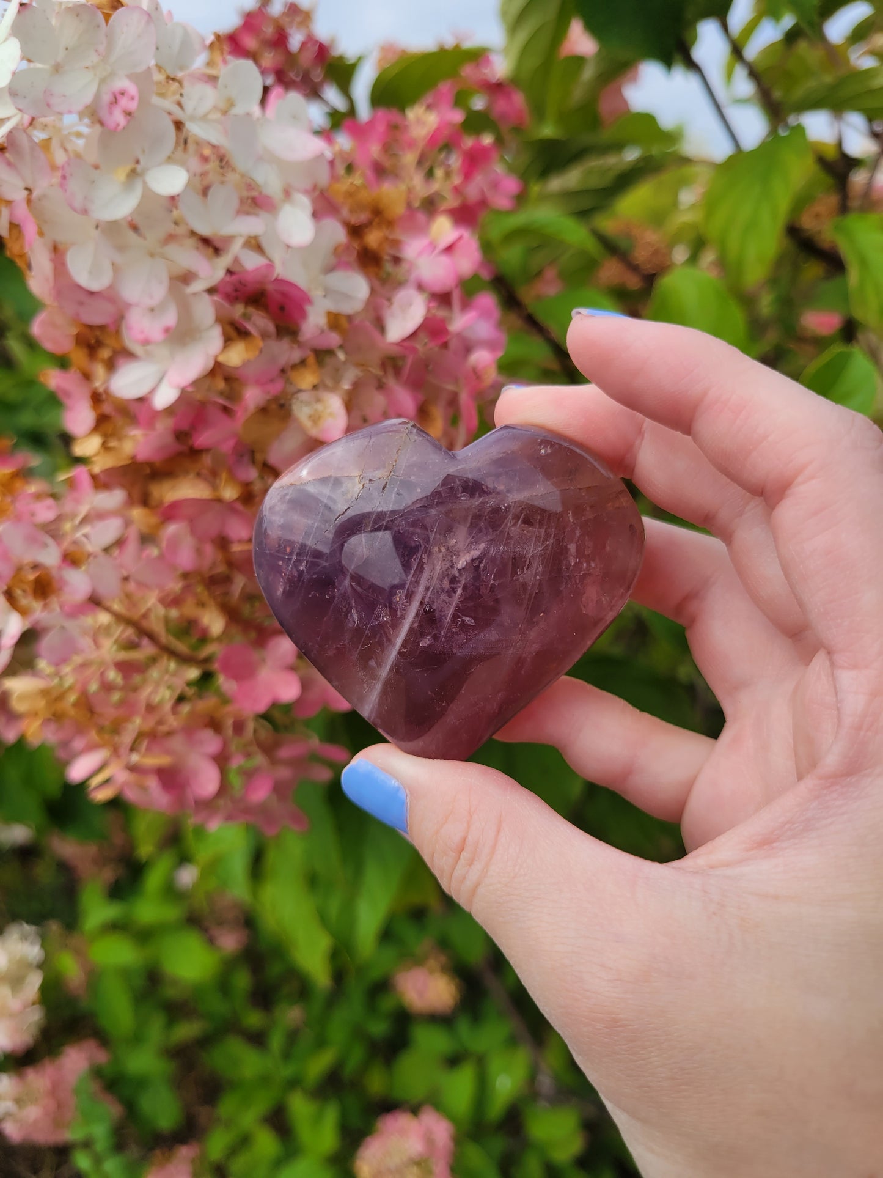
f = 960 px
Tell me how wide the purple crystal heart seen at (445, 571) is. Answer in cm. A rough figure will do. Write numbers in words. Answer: Seven centimetres
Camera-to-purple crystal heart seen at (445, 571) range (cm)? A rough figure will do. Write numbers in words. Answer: Sixteen centimetres
